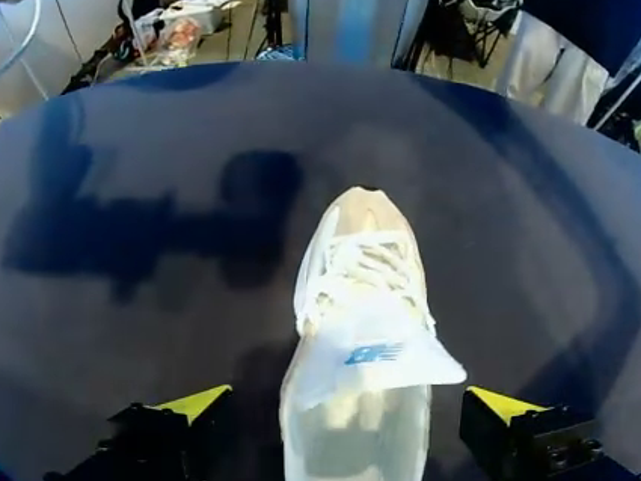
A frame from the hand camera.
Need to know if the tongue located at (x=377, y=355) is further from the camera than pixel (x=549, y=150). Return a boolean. False
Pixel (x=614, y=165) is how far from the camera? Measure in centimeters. The camera is 39.9 cm from pixel (x=614, y=165).
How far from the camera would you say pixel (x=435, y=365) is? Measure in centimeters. About 11.3 cm from the camera.
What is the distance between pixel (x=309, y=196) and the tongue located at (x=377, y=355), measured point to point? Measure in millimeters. roughly 230 mm
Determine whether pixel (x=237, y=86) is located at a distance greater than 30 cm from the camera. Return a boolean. True
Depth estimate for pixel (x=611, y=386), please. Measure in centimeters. Roughly 23.5 cm from the viewpoint.
